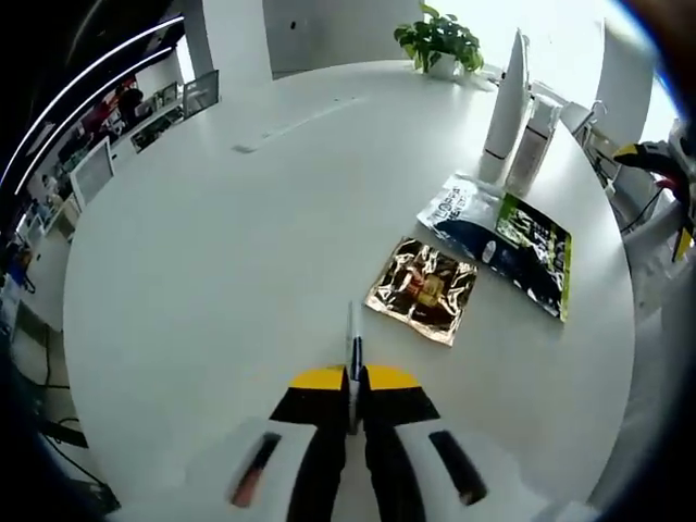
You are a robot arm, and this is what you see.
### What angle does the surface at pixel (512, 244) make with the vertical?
89°

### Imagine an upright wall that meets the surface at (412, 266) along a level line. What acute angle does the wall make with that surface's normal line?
1°

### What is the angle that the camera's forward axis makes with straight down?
35°

